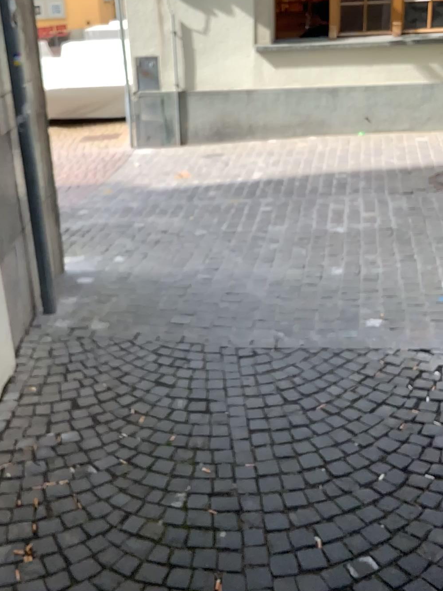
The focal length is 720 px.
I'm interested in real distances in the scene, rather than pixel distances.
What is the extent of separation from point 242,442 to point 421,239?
8.76 feet

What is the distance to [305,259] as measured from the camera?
4.77 meters

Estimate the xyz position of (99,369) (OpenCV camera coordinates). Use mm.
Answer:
(-576, 347, 3401)

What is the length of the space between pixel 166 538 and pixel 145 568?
139 millimetres

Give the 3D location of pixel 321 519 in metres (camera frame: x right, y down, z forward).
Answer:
(0.32, 0.72, 2.38)

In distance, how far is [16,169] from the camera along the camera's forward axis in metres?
3.69

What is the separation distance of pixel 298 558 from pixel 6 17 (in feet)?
9.05

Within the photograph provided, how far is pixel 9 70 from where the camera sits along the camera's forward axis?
11.6 feet

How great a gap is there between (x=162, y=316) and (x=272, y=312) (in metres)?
0.61

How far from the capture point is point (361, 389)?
124 inches

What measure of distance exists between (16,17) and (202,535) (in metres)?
2.62

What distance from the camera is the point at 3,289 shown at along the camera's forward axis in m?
3.40

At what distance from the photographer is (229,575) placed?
2.16 m

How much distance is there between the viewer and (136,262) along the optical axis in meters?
4.82

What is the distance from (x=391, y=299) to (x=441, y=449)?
1467 millimetres

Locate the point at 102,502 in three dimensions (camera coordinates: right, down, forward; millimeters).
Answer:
(-402, 695, 2469)

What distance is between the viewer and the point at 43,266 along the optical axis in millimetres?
4182

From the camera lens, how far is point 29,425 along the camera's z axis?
292 centimetres
